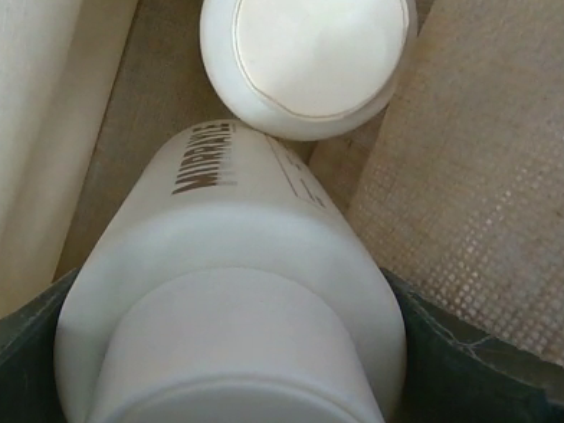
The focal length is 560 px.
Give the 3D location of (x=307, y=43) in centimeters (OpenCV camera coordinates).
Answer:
(0.6, -4.4, 15.0)

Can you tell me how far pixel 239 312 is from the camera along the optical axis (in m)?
0.088

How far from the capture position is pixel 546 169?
0.124 m

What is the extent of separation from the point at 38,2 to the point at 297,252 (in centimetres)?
9.2

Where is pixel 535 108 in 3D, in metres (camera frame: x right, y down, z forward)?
(0.056, -0.023, 0.130)

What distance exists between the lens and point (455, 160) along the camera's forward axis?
0.484ft

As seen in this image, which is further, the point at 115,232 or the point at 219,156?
the point at 219,156

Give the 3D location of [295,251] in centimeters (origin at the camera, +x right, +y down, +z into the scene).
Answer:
(0.2, 0.7, 10.4)

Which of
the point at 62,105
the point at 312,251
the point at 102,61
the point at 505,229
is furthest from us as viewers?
the point at 102,61

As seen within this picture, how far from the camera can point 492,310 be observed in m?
0.127

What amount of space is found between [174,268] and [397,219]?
8.0 cm

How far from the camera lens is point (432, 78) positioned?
163mm

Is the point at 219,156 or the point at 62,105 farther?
the point at 62,105

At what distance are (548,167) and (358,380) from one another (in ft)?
0.224

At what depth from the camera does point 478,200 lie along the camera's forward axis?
0.138 m

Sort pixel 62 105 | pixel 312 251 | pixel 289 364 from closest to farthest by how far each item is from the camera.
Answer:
pixel 289 364, pixel 312 251, pixel 62 105

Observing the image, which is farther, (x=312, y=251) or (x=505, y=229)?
(x=505, y=229)

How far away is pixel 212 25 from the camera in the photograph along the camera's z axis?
6.10 inches

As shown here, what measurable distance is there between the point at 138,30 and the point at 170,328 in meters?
0.161

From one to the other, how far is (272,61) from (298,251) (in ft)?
0.224

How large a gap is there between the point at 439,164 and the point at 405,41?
3.4 cm

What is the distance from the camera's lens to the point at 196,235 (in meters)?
0.102

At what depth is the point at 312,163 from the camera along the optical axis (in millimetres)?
212
